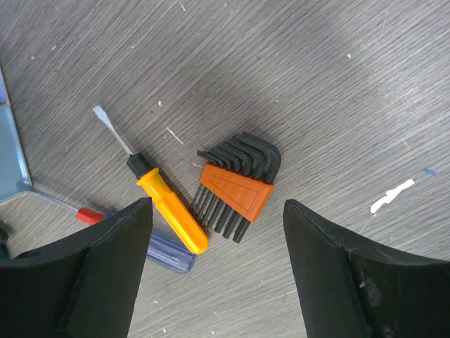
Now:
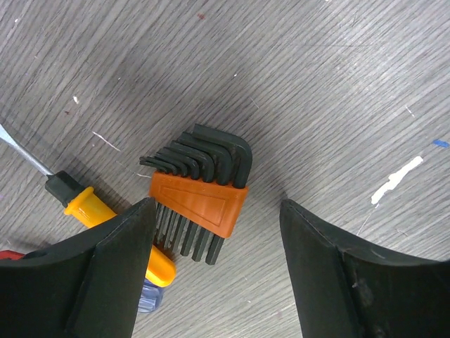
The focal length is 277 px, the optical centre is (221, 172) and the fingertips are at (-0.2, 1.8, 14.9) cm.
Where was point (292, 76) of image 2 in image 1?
[318, 106]
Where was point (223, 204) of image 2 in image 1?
[254, 195]
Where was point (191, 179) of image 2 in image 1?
[232, 172]
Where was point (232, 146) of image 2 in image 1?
[267, 151]
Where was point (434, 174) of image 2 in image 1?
[422, 196]
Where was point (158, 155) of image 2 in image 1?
[211, 151]
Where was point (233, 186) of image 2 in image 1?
[263, 182]
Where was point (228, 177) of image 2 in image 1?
[260, 174]
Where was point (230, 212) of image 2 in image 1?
[258, 202]
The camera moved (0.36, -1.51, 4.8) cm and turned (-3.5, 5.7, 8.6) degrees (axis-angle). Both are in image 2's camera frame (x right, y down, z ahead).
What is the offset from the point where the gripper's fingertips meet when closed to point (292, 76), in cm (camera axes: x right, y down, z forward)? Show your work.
In image 1: (318, 106)
Lens distortion: small
Corrected for the turn = (318, 106) rotated by (3.5, -5.7, -8.6) degrees = (278, 78)
Parallax in x = 278 - 292 = -14 px
Pixels from centre = 278 - 221 = 57 px
Depth = (focal length × move right - pixels from centre × move ahead) / parallax = (277 × 0.36 - 57 × 4.8) / (-14) = (99.72 - 273.6) / (-14) = -173.88 / (-14) = 12.4 cm
Right of the camera = (x - centre x) × depth / focal length = (292 - 221) × 12.4 / 277 = 3.2 cm
Down from the camera = (y - centre y) × depth / focal length = (76 - 172) × 12.4 / 277 = -4.3 cm
Offset = (right, down, depth) - fingertips = (3.2, -4.3, 12.4) - (-0.2, 1.8, 14.9) = (3.4, -6.1, -2.5) cm
Between the fingers? no
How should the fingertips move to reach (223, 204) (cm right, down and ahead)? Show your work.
In image 1: (254, 195)
Lens distortion: small
Corrected for the turn = (254, 195) rotated by (3.5, -5.7, -8.6) degrees = (228, 175)
Parallax in y = 175 - 204 = -29 px
Pixels from centre = 175 - 172 = 3 px
Depth = (focal length × move down - pixels from centre × move ahead) / parallax = (277 × (-1.51) - 3 × 4.8) / (-29) = (-418.27 - 14.4) / (-29) = -432.67 / (-29) = 14.9 cm
Right of the camera = (x - centre x) × depth / focal length = (223 - 221) × 14.9 / 277 = 0.1 cm
Down from the camera = (y - centre y) × depth / focal length = (204 - 172) × 14.9 / 277 = 1.7 cm
Offset = (right, down, depth) - fingertips = (0.1, 1.7, 14.9) - (-0.2, 1.8, 14.9) = (0.3, -0.1, 0.0) cm
Between the fingers? yes
